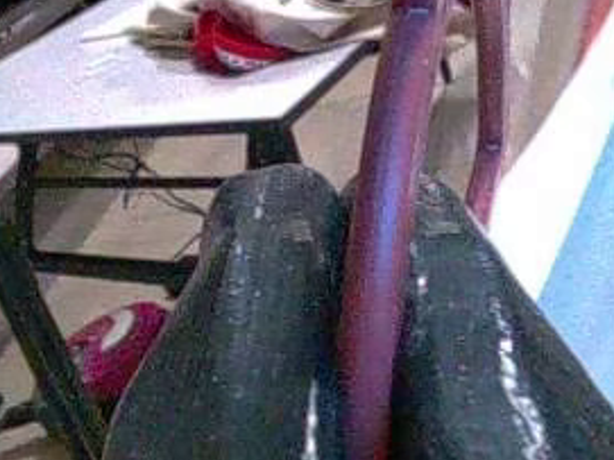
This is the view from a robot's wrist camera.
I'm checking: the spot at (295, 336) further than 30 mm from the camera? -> Yes
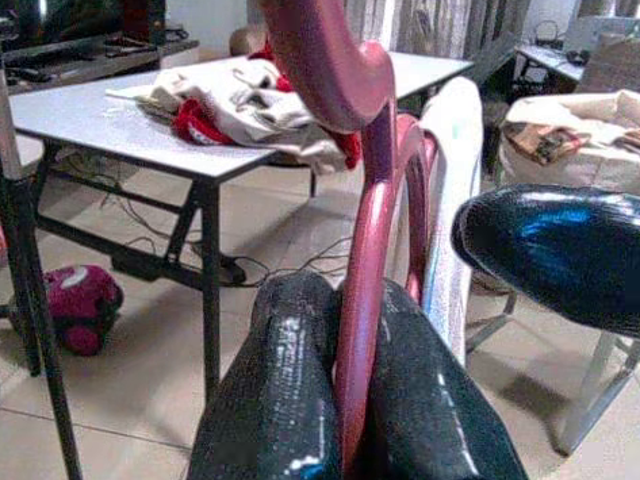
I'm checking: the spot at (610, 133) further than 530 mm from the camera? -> Yes
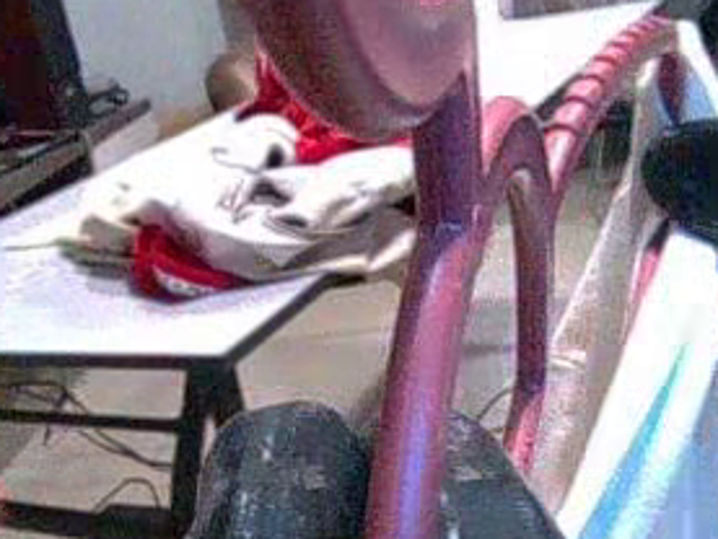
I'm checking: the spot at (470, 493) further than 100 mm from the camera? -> No
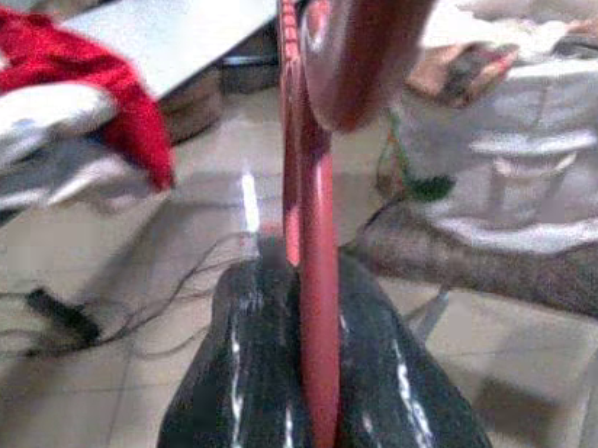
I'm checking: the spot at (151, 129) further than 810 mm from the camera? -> No
